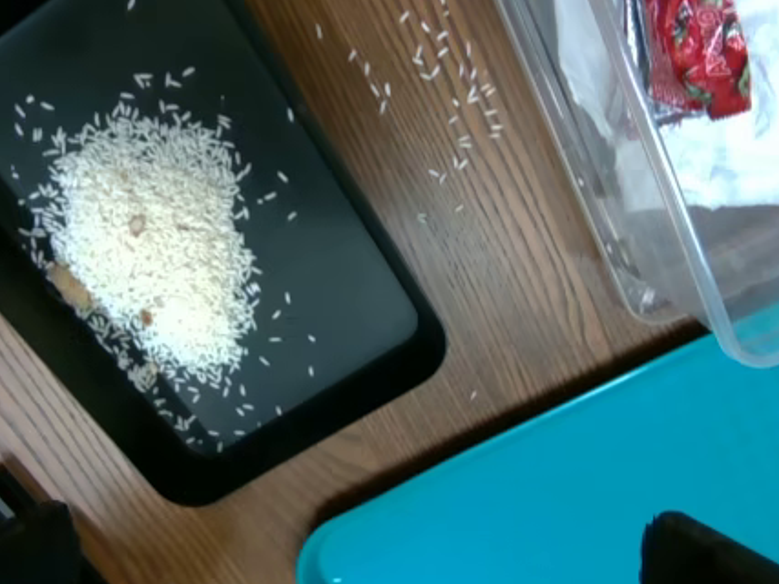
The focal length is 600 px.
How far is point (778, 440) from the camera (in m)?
0.387
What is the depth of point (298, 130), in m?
0.313
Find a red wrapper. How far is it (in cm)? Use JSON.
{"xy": [699, 61], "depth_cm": 27.4}
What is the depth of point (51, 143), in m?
0.308
